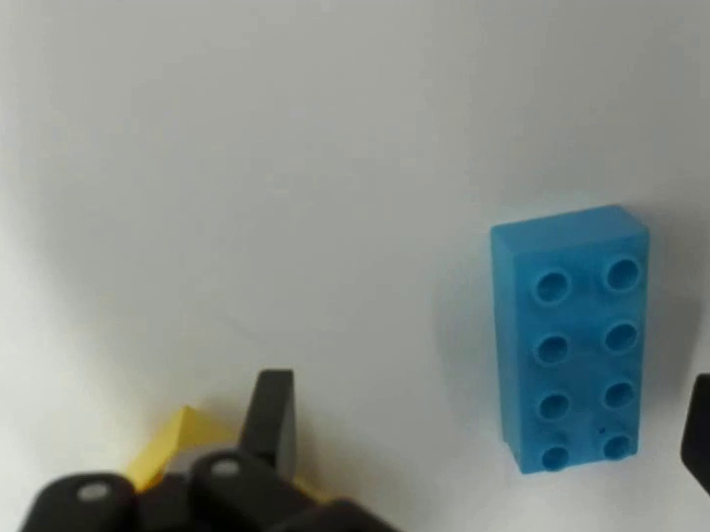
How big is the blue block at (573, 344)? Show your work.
Real span ~ 6.9 cm
Edges: (568, 213), (578, 462)
Apparent span = sqrt((578 - 568)**2 + (462 - 213)**2) = 249 px
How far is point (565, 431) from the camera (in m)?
0.199
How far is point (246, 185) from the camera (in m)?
0.182
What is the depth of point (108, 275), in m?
0.190
